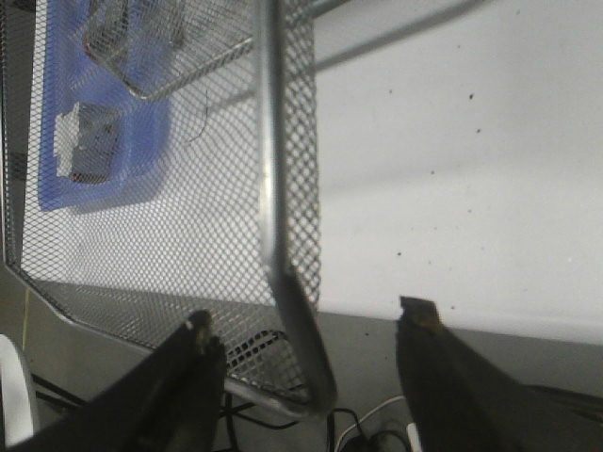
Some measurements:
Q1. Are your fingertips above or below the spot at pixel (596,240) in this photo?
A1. below

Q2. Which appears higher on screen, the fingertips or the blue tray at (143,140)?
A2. the blue tray at (143,140)

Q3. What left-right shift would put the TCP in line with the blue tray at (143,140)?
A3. left: 134 mm

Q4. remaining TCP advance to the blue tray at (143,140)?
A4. 285 mm

